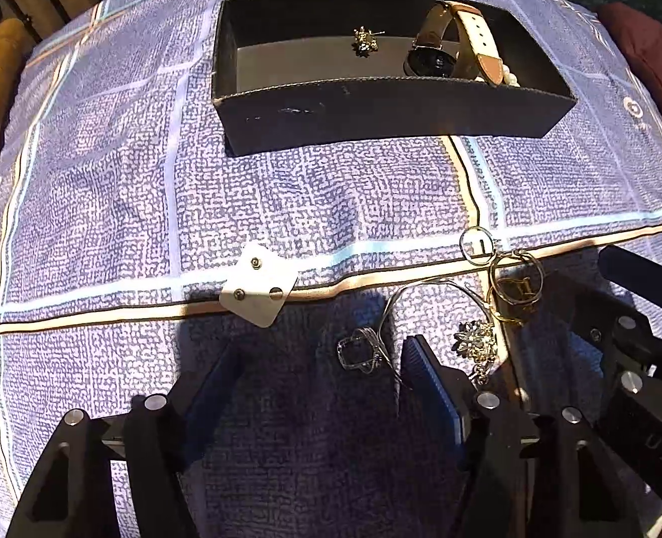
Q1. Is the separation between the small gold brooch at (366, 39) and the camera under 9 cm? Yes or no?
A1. no

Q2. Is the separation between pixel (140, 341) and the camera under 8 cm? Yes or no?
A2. no

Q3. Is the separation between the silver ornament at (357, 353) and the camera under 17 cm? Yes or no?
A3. yes

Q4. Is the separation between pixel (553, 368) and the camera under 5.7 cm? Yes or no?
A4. no

